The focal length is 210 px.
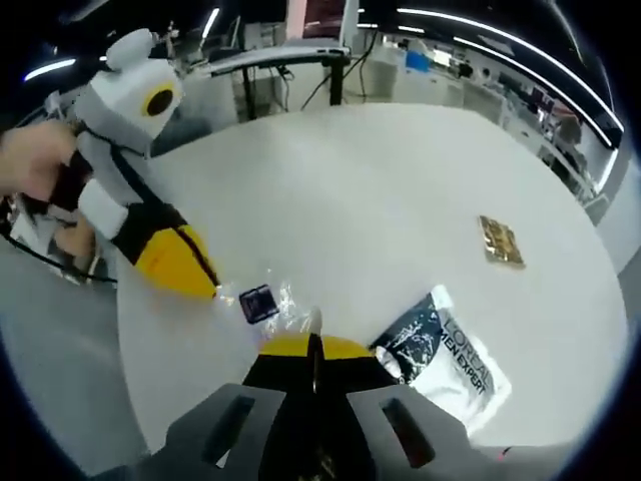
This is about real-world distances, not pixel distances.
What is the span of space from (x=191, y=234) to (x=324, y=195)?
126mm

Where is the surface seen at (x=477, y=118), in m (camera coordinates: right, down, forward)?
(0.603, -0.464, 0.525)

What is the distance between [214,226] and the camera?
17.8 centimetres

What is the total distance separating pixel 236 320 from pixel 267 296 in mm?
28

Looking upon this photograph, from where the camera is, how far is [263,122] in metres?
0.33

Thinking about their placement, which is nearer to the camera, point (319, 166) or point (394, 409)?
point (394, 409)

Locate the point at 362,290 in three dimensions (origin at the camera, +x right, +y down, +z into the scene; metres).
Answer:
(0.031, 0.034, 0.144)

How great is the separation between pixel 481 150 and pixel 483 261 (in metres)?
0.33

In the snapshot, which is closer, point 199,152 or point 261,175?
point 261,175

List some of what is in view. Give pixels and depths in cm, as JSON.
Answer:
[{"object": "white round table", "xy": [381, 191], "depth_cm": 21.0}, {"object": "small gold sachet", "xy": [499, 243], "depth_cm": 17.0}, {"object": "dark label", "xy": [262, 302], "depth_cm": 13.7}, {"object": "dark-and-white skincare sachet", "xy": [443, 353], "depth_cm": 10.9}]

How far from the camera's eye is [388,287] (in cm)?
14.5

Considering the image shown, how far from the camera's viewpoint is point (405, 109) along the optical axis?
41.8 cm

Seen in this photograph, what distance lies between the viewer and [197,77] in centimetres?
93.0

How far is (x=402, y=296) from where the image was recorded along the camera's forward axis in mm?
140

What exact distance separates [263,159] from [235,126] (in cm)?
15.9

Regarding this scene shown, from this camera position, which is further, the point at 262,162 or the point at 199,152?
the point at 199,152

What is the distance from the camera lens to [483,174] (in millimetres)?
255

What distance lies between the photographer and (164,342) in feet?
0.37
